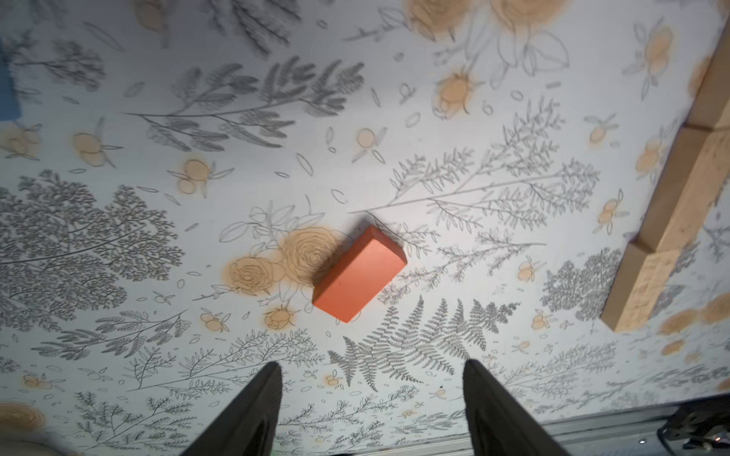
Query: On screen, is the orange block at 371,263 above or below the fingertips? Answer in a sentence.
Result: In the photo, the orange block at 371,263 is above the fingertips.
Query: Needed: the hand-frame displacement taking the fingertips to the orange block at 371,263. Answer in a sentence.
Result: The arm brings its fingertips to the orange block at 371,263 by translating the gripper 0.2 centimetres to the right, 0.1 centimetres up and 6.4 centimetres forward.
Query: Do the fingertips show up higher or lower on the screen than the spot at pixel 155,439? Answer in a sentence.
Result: In the photo, the fingertips appear higher than the spot at pixel 155,439.
